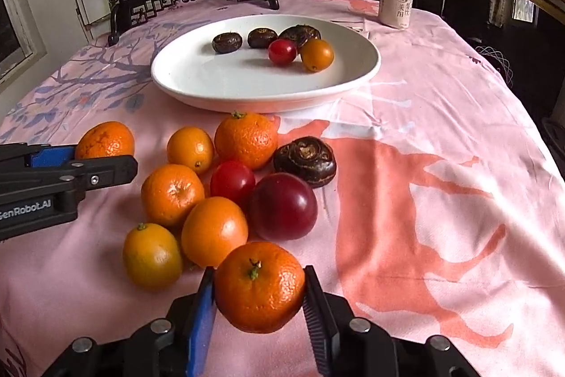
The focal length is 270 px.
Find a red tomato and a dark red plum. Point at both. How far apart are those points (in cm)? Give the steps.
Red tomato: at (233, 182), depth: about 16.5 cm
Dark red plum: at (284, 207), depth: about 14.4 cm
Gap in the image plane: about 3.3 cm
Depth gap = 16.5 - 14.4 = 2.1 cm
Distance = sqrt(gap in the image plane^2 + depth gap^2) = sqrt(3.3^2 + 2.1^2) = 3.9 cm
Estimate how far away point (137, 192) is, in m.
0.20
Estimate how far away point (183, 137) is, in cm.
18.4
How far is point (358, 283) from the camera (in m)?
0.14
